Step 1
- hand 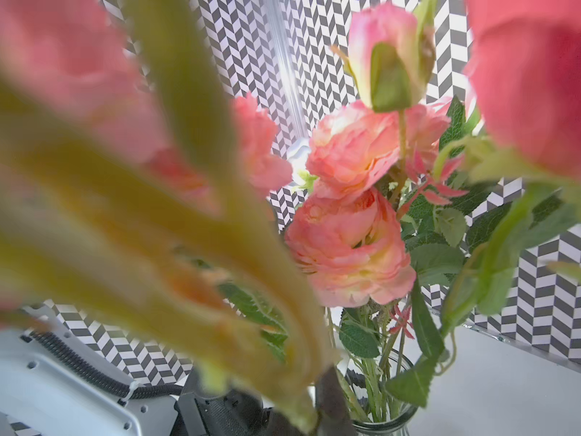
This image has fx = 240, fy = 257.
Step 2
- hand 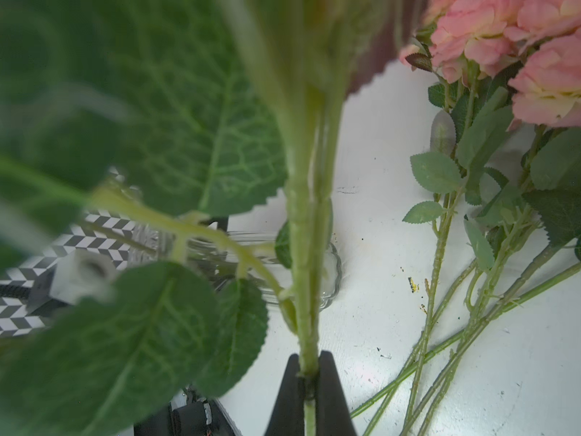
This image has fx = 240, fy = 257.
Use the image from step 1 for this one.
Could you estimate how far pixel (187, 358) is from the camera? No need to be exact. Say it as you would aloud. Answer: sixty-seven millimetres
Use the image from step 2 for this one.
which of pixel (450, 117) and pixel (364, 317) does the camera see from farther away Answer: pixel (364, 317)
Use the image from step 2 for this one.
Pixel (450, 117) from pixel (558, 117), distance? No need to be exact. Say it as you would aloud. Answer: eighty-five millimetres
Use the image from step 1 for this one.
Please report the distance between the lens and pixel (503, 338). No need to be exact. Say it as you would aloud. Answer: four hundred eighty-one millimetres
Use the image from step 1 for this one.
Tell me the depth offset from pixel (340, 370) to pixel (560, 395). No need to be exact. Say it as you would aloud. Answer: two hundred forty-eight millimetres
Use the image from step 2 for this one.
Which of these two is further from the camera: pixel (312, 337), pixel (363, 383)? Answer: pixel (363, 383)
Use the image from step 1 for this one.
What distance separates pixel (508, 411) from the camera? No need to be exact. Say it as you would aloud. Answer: three hundred eighty-three millimetres
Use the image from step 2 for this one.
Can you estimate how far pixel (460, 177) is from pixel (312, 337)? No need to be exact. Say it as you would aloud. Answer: one hundred seventy-one millimetres
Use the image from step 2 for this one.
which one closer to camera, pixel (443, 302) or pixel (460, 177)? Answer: pixel (460, 177)
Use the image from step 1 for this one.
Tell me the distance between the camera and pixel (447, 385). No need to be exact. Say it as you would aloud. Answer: four hundred thirty-eight millimetres
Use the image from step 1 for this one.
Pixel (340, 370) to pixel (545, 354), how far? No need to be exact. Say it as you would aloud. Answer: five hundred forty-one millimetres
